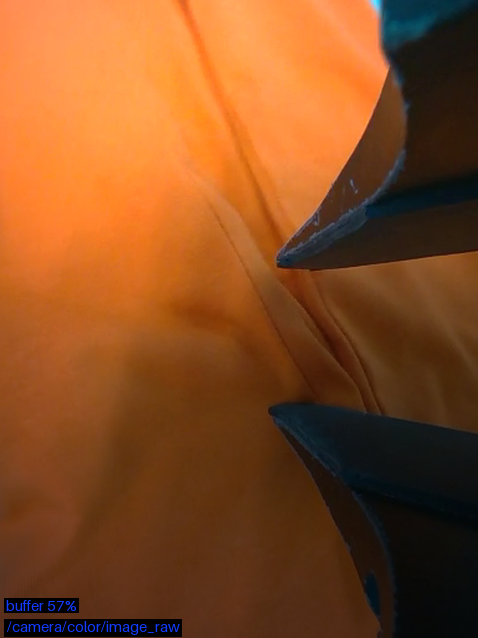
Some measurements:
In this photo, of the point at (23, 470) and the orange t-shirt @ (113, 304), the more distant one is the orange t-shirt @ (113, 304).
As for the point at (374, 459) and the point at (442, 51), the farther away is the point at (374, 459).
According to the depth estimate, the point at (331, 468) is 3.8 inches from the camera.
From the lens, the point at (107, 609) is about 4.9 inches away.
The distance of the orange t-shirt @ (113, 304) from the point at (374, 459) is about 3.7 inches.
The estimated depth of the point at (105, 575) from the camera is 5.0 inches.
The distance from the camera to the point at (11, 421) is 5.1 inches.
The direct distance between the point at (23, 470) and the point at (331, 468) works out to 3.2 inches.
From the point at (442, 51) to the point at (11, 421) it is 5.1 inches.
